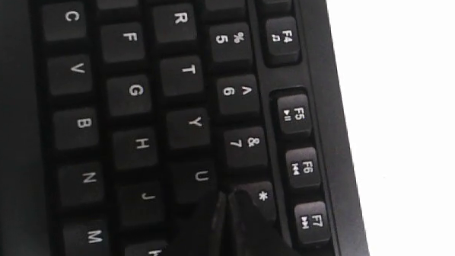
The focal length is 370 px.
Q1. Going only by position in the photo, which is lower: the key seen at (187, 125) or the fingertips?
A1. The fingertips.

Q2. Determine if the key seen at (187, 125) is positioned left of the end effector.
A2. yes

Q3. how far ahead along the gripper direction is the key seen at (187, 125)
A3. Approximately 2.0 centimetres.

